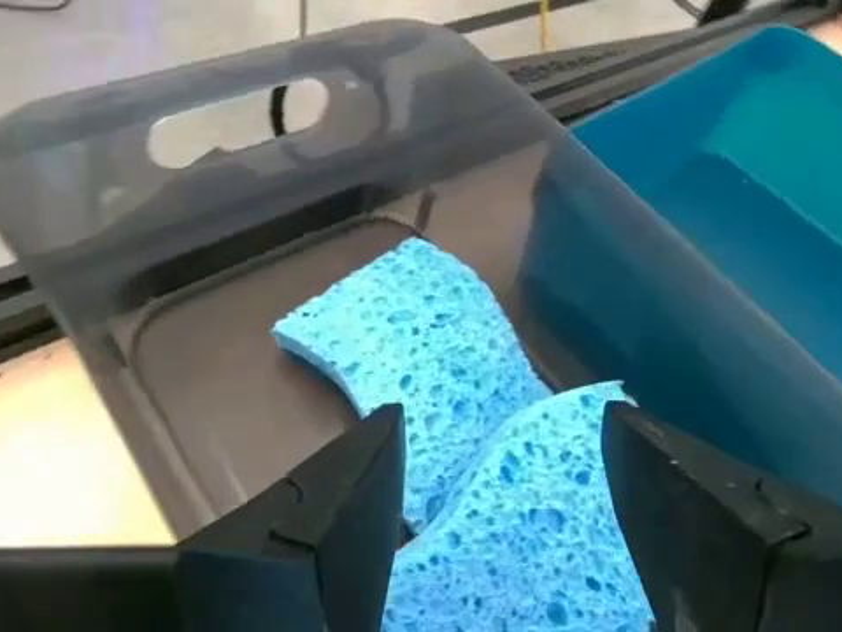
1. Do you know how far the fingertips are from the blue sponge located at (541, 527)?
Roughly 4.9 centimetres.
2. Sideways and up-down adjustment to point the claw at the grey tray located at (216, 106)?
The move is 7.8 centimetres left and 5.8 centimetres up.
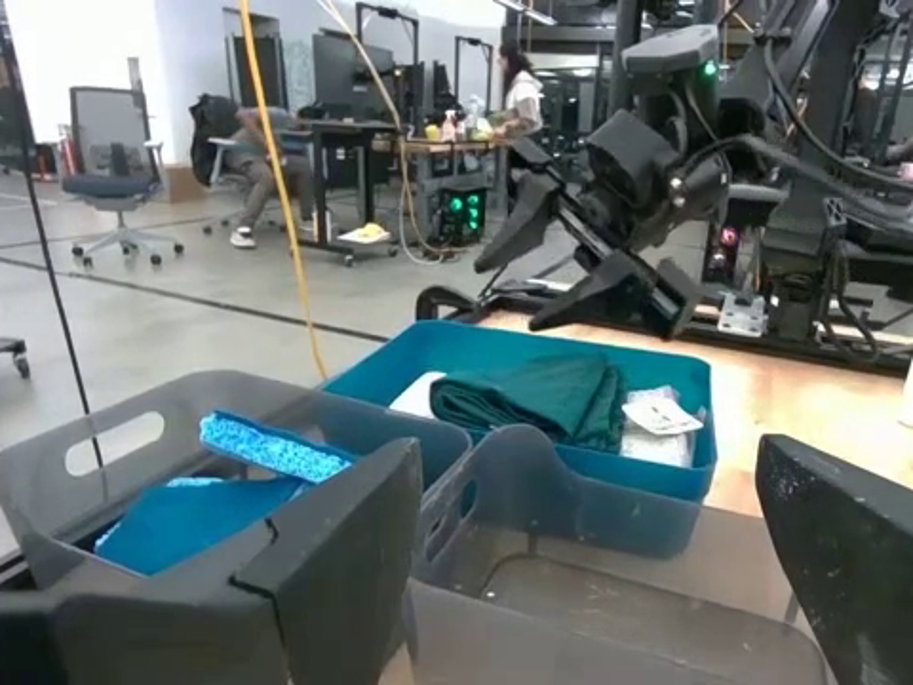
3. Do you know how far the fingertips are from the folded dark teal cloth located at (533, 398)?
Roughly 26.9 centimetres.
